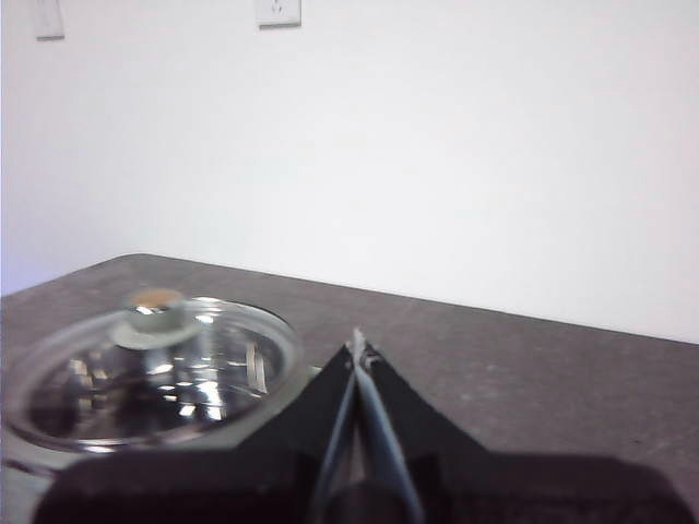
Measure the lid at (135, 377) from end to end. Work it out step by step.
Physical size ≈ 22.5 cm
Opposite edges: (14, 430), (276, 317)
Size in the image = sqrt((276 - 14)^2 + (430 - 317)^2) = 285 px
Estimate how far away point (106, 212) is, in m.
1.111
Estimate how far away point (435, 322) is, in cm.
79.8
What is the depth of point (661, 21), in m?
0.616
